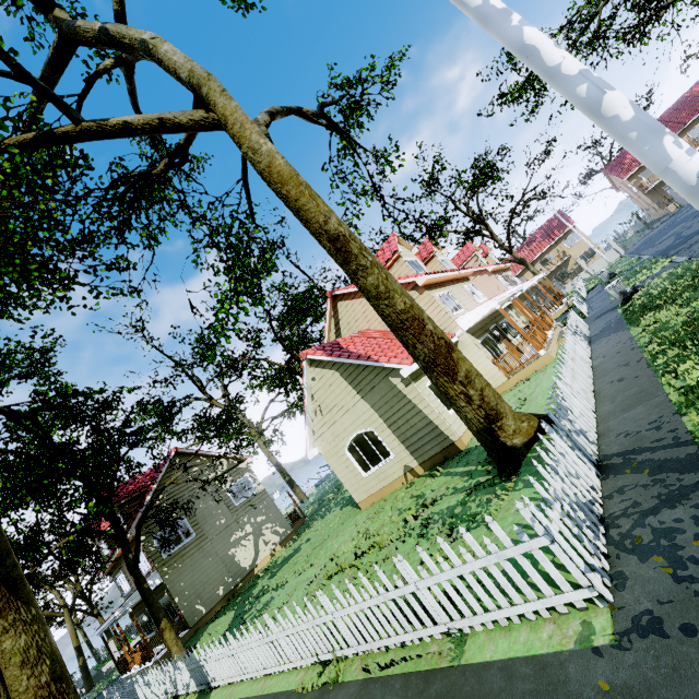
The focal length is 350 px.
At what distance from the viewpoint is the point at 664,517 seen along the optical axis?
370 cm

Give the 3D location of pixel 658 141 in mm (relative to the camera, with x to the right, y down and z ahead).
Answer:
(2371, -1599, 2686)

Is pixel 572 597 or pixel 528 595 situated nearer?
pixel 572 597

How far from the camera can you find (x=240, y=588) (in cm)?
2009

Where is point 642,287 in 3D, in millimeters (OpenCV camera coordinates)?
(11622, -2446, 13852)

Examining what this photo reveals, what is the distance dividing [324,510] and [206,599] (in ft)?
28.7

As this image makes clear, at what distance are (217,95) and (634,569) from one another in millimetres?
12844

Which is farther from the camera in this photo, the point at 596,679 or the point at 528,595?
the point at 528,595

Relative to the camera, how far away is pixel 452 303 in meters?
17.8

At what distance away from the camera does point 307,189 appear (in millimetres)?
8883

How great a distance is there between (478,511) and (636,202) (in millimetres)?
63851

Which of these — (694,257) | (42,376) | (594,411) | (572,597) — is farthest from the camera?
(42,376)

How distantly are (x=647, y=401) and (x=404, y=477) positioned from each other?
8.97m

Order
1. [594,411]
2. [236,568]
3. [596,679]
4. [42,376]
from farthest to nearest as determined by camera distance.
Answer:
[42,376]
[236,568]
[594,411]
[596,679]

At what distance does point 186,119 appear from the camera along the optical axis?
9.89 m

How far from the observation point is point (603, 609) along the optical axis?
11.0 ft

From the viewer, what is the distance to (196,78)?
996 centimetres

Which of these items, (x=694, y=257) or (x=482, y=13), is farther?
(x=694, y=257)

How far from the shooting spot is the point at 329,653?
595 cm

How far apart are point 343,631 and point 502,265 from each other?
31576mm

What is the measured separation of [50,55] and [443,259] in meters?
20.0

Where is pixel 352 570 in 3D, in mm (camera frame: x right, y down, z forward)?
(70, 5680, 8977)

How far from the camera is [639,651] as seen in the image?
111 inches
